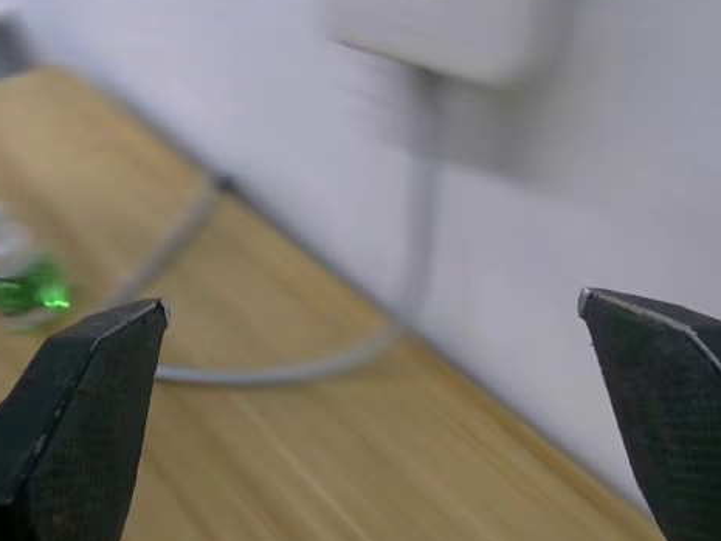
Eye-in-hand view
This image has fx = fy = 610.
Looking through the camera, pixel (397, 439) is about 365 mm away.
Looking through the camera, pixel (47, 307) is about 423 mm away.
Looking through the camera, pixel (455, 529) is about 328 mm away.
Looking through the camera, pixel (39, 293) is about 421 mm away.
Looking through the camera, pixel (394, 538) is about 326 mm away.
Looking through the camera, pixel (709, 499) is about 74 mm away.
